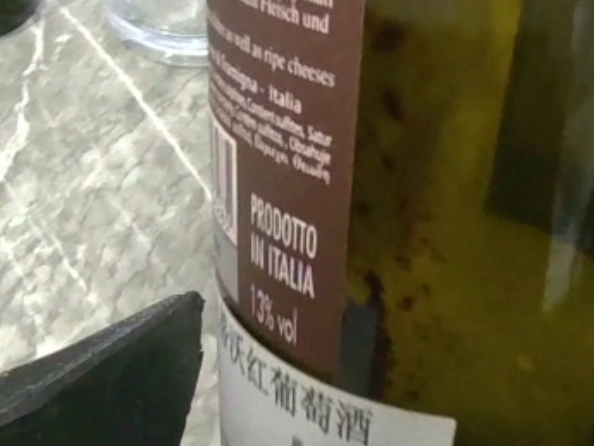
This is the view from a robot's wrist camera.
What depth does the camera see the spot at pixel <348, 198> at? In millimeters, please. A rough figure will do.
Answer: 78 mm
Depth estimate for the spot at pixel <488, 192>, please. In millimeters, please. A rough figure will do.
Answer: 73 mm
From where this photo was taken, how far away is the spot at pixel <451, 61>? In millimeters, please. A rough figure will do.
Answer: 68 mm
I need to know which of the spot at pixel <166, 124> and the spot at pixel <85, 386> is farther from the camera.
Answer: the spot at pixel <166, 124>
Between the spot at pixel <57, 7> and the spot at pixel <240, 328>, which is nearer the lens?
Answer: the spot at pixel <240, 328>
